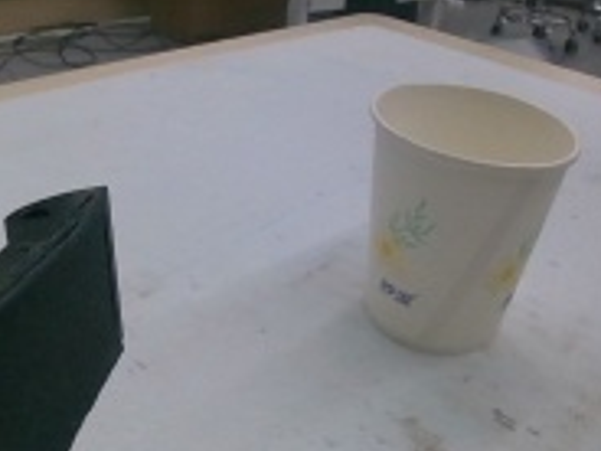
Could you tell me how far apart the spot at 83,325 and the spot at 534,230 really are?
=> 17.9 centimeters
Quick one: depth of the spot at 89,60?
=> 242.5 centimeters
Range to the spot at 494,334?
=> 26.3 centimeters
